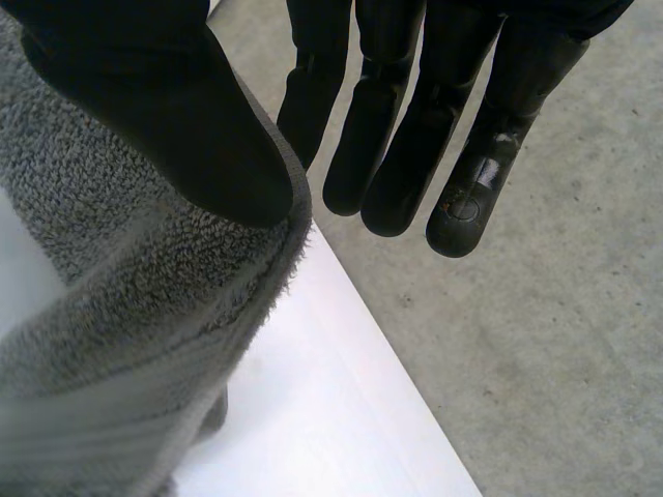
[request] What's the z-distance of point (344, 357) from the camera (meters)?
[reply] About 0.610 m.
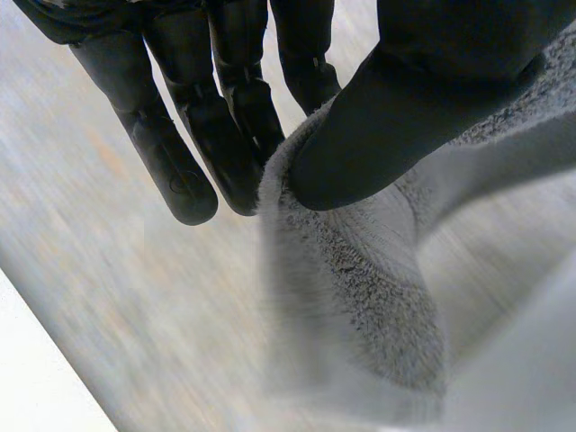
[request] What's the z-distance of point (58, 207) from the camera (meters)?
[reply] About 0.539 m.
